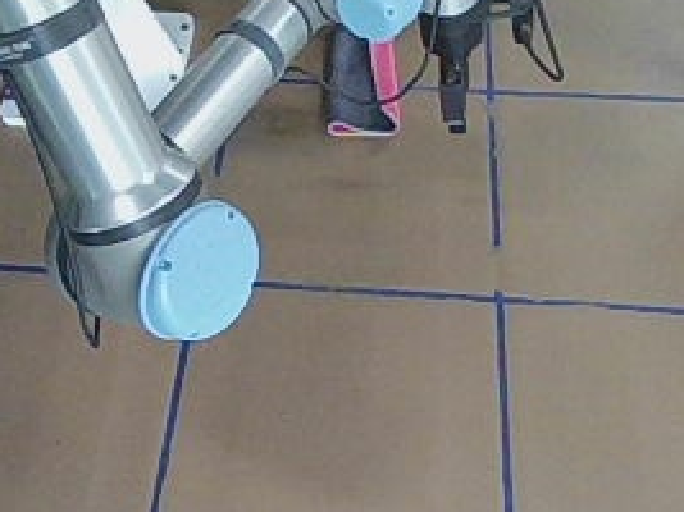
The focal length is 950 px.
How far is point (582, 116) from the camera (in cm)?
144.5
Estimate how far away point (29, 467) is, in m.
1.10
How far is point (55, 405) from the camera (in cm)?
114.7
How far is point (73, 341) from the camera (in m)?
1.20
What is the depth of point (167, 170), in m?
0.74
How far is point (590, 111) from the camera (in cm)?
145.1
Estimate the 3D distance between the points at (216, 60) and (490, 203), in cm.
52.2
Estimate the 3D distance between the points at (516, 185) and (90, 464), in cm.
70.3
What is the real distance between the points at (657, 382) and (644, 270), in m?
0.18
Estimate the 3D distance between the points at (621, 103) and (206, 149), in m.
0.79
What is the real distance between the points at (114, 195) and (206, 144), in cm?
22.9
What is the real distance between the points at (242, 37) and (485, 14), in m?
0.28
